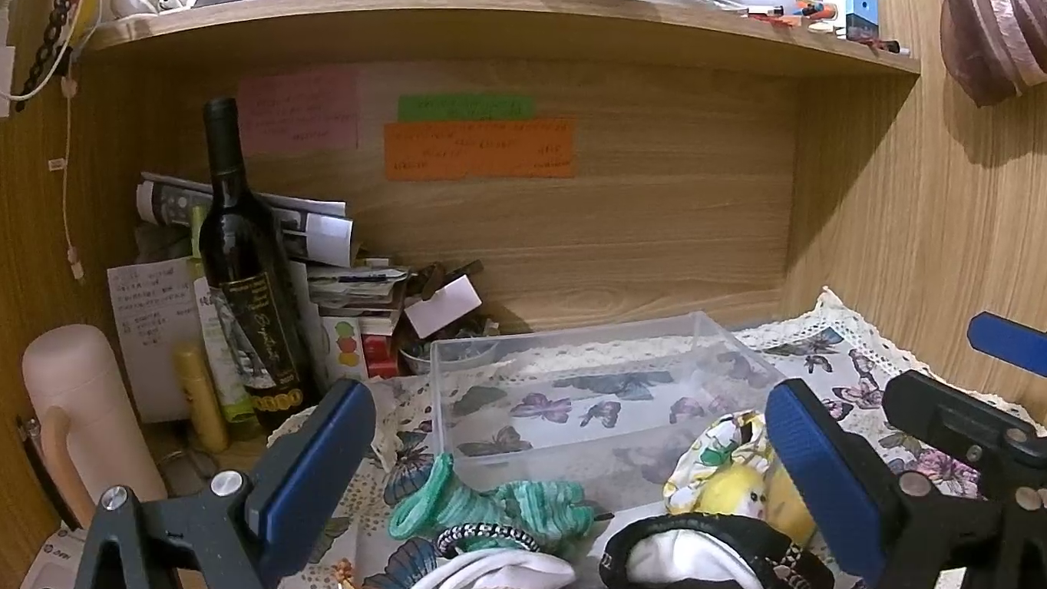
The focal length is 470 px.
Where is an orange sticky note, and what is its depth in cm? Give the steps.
Position in the image: (432, 149)
Opposite edges: (385, 152), (573, 147)
Size in the image = √((573 − 385)² + (152 − 147)²) = 188 px
Real size ≈ 20.8 cm
Depth = focal length × real size / size in the image = 470 × 20.8 / 188 = 52.0 cm
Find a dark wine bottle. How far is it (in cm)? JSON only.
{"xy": [240, 236], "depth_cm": 28.5}
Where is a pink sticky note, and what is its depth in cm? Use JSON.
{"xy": [304, 111], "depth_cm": 43.3}
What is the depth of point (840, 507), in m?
0.069
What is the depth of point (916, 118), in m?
0.388
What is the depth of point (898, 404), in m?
0.114
